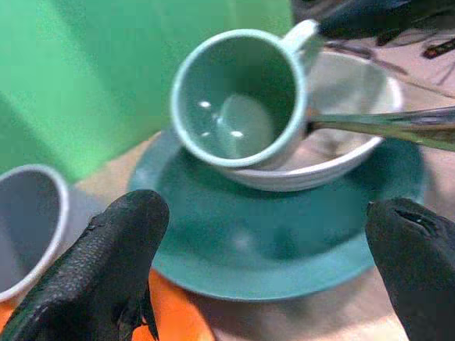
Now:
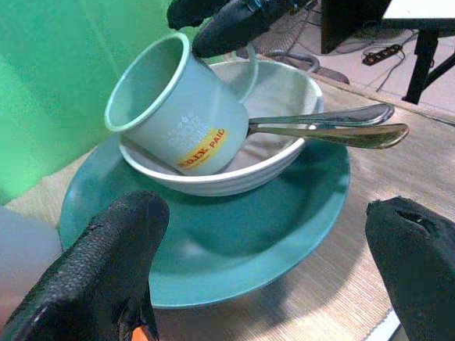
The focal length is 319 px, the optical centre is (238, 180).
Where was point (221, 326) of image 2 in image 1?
[278, 324]
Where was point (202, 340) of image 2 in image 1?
[258, 336]
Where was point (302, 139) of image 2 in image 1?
[377, 139]
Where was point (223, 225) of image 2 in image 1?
[284, 222]
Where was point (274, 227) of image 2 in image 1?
[338, 229]
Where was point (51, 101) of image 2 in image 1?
[116, 87]
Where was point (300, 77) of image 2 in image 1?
[375, 72]
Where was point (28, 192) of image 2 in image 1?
[91, 173]
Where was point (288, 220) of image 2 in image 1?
[353, 222]
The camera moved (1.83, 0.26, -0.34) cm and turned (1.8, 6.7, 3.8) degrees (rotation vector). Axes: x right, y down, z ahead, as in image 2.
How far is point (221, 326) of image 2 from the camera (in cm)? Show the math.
In image 1: (278, 324)
Lens distortion: small
Without the rotation = (278, 324) rotated by (-1.8, -6.7, -3.8) degrees = (251, 333)
Disparity in x = 251 - 221 = 30 px
Pixels from centre = 251 - 238 = 13 px
Depth = (focal length * move right - pixels from centre * move ahead) / disparity = (319 * 1.83 - 13 * (-0.34)) / 30 = (583.77 - (-4.42)) / 30 = 588.19 / 30 = 19.6 cm
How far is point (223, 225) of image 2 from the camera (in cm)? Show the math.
In image 1: (284, 222)
Lens distortion: small
Without the rotation = (284, 222) rotated by (-1.8, -6.7, -3.8) degrees = (250, 230)
Disparity in x = 250 - 223 = 27 px
Pixels from centre = 250 - 238 = 12 px
Depth = (focal length * move right - pixels from centre * move ahead) / disparity = (319 * 1.83 - 12 * (-0.34)) / 27 = (583.77 - (-4.08)) / 27 = 587.85 / 27 = 21.8 cm
